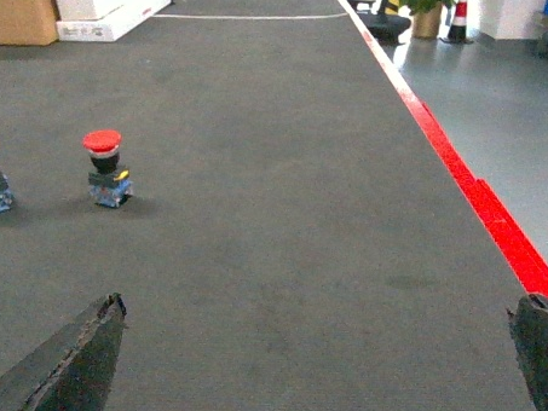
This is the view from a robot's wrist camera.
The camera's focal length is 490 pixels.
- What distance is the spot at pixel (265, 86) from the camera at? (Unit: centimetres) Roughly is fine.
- The spot at pixel (265, 86) has a depth from the camera of 91 cm.
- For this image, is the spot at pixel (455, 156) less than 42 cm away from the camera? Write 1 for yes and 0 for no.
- 0
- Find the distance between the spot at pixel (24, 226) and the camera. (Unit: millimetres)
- From the lens, the spot at pixel (24, 226) is about 504 mm away.
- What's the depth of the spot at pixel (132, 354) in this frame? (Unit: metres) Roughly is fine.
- The spot at pixel (132, 354) appears at a camera distance of 0.37 m.
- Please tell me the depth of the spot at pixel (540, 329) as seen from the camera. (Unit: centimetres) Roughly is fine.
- From the lens, the spot at pixel (540, 329) is about 9 cm away.
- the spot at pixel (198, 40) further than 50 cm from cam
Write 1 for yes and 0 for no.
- 1
